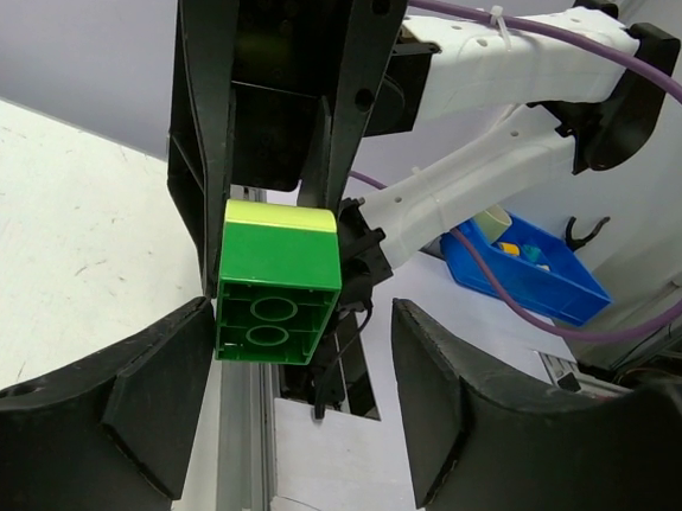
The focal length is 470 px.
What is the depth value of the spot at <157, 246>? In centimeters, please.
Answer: 49.3
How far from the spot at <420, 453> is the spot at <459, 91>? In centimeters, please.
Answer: 28.3
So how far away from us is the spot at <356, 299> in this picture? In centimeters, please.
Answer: 43.6
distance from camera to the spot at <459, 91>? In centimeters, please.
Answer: 32.7
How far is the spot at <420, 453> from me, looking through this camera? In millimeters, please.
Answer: 100
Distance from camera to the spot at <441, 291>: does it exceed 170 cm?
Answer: No
